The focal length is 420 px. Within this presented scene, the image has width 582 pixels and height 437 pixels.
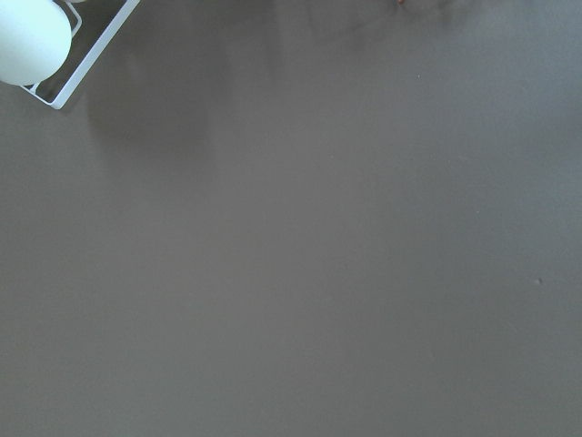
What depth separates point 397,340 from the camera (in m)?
0.397

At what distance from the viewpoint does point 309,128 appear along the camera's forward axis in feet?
1.351

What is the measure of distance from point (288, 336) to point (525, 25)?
1.263ft

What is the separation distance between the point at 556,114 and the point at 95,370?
0.506m

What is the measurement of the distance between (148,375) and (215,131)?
0.782 feet

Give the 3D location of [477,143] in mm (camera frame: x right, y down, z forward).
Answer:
(181, -75, 412)

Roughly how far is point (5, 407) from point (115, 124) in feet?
0.933

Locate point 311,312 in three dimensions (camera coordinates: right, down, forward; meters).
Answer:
(0.019, 0.086, 0.398)

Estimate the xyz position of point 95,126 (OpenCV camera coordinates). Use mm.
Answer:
(-190, -92, 411)

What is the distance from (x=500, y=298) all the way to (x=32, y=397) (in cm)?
44.8

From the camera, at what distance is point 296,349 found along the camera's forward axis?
0.396 m

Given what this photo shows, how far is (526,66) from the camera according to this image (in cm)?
41.8

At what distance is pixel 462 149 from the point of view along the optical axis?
0.411 meters

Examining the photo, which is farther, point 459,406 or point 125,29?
point 125,29

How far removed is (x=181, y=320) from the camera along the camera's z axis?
1.303 ft

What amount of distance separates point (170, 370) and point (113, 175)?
192 millimetres

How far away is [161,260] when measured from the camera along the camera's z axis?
0.401 metres

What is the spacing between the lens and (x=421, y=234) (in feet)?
1.327

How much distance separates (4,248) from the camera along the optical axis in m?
0.401
